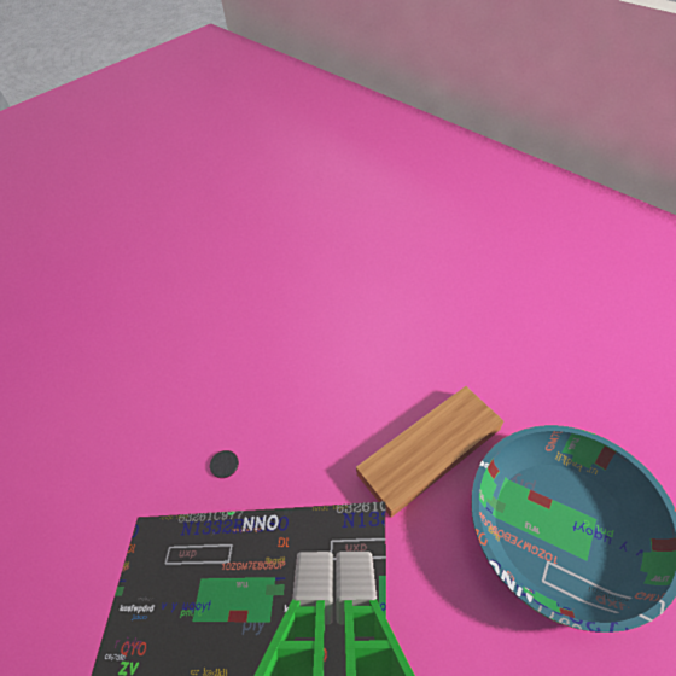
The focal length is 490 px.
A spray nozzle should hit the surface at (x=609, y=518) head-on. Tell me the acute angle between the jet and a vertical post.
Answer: 0 deg
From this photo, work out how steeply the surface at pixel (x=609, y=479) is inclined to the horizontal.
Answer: 44 deg
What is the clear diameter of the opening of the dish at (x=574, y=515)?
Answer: 9.8 cm
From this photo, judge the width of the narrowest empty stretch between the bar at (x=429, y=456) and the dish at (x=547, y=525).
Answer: 1.2 cm
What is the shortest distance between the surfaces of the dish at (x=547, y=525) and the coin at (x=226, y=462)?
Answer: 14.1 cm
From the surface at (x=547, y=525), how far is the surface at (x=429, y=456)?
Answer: 7.4 cm
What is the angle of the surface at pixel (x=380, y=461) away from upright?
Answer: 90 deg
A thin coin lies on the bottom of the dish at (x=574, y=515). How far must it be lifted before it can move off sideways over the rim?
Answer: 2.0 cm
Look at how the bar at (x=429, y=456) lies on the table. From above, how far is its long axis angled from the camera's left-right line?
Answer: 36 deg
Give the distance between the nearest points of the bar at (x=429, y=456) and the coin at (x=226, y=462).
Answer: 7.4 cm
